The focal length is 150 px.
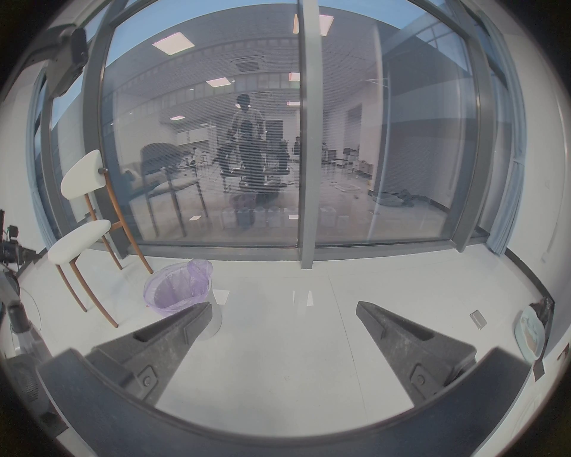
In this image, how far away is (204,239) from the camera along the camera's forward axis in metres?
1.032

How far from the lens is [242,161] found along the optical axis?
763 millimetres

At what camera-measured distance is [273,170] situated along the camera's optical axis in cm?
79.2

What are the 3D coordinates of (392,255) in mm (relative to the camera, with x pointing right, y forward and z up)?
(715, 883, -170)

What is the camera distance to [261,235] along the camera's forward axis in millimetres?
1020

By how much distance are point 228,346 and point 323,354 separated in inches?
14.03

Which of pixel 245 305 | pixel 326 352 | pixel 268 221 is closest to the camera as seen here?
pixel 326 352

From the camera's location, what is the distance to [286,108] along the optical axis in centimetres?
62.1

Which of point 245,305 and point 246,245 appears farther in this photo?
point 246,245

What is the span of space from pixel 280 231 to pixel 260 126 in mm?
633

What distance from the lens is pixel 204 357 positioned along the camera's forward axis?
43.3 cm

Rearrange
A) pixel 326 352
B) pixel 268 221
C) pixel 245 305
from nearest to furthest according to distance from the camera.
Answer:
pixel 326 352, pixel 245 305, pixel 268 221

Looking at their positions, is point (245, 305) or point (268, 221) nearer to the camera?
point (245, 305)

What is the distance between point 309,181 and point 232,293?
0.648 meters

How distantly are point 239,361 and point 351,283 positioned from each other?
61.8 cm

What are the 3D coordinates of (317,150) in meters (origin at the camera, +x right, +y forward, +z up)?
(0.133, 0.576, 0.322)

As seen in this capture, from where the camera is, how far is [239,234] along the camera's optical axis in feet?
3.378

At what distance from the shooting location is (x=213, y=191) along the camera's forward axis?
856 mm

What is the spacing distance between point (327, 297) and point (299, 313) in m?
0.156

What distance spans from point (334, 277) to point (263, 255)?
432mm

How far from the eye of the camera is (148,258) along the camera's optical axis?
0.888 metres

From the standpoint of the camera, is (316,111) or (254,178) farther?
(254,178)

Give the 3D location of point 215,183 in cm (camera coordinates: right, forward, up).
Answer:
(-40.4, 82.7, 26.8)
